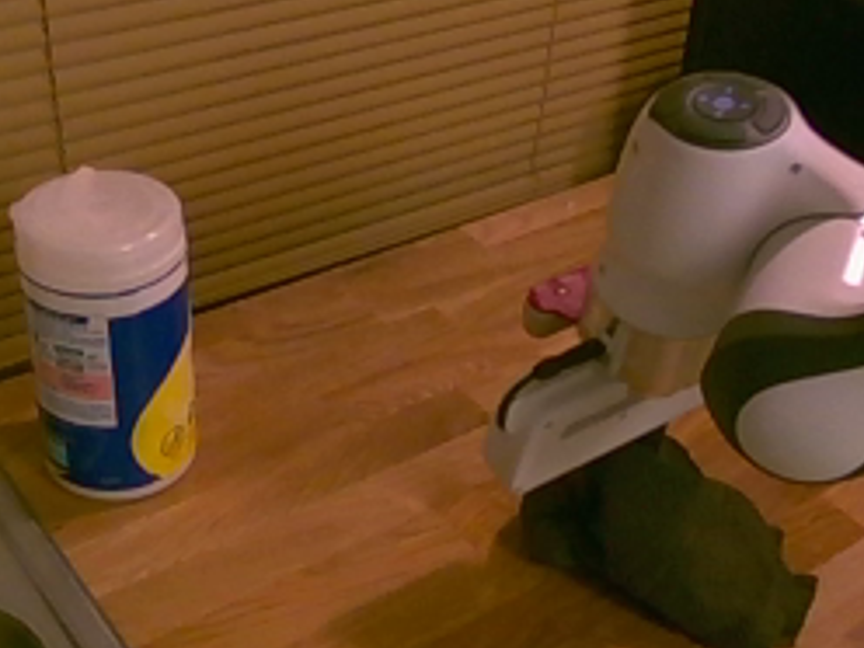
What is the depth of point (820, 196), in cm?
69.5
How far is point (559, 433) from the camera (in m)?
0.80
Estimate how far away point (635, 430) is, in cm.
85.2
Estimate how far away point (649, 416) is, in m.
0.85
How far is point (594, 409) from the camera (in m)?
0.80
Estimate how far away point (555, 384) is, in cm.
78.5
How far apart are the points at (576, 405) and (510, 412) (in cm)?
3.8
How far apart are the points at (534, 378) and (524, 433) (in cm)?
3.7
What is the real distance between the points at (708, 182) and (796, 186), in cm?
4.6
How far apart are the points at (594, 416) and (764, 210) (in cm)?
17.8
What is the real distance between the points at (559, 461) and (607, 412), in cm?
4.1
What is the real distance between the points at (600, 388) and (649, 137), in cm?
16.4
